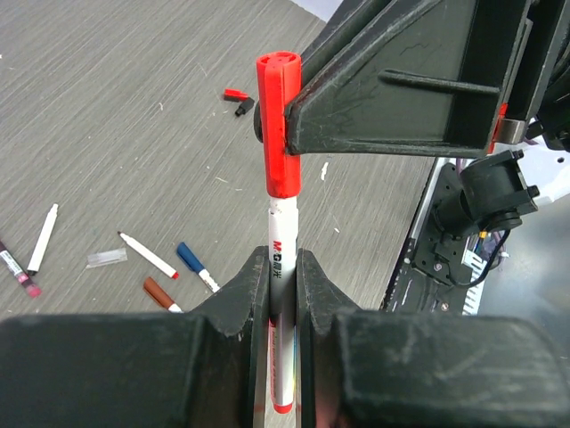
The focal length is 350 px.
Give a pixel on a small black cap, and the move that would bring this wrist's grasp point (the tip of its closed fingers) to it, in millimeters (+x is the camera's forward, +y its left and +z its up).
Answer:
(242, 109), offset (356, 60, 171)

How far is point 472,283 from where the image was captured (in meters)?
0.50

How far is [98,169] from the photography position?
0.43 metres

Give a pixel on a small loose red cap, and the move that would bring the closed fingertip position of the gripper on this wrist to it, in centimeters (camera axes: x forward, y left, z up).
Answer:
[235,93], offset (36.0, 7.1, 19.5)

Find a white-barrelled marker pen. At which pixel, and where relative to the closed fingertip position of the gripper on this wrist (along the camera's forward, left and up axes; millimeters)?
(280,234), offset (-34, -1, 11)

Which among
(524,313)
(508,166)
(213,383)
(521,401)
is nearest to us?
(521,401)

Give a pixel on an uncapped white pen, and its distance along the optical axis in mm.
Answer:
(147, 254), 403 mm

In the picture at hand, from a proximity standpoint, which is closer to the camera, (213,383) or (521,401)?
(521,401)

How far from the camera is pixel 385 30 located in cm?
10.2

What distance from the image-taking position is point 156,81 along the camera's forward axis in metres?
0.50

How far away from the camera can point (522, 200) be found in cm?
38.9

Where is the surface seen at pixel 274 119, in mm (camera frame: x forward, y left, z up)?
(99, 3, 27)

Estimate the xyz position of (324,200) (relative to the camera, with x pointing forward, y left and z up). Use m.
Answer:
(0.497, -0.055, 0.022)

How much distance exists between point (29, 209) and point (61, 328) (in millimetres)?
450

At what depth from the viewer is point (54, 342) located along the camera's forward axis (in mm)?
33

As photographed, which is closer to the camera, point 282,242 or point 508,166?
point 282,242

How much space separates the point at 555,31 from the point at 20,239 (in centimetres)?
47.4

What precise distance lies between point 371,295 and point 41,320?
0.46m

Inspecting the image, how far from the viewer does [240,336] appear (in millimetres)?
61

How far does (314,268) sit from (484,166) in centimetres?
39.0

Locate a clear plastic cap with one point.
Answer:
[107, 259]

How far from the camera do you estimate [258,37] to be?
57.6cm

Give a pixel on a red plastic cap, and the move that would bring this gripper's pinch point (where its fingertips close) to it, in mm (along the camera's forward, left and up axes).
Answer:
[280,125], offset (-50, -1, 43)
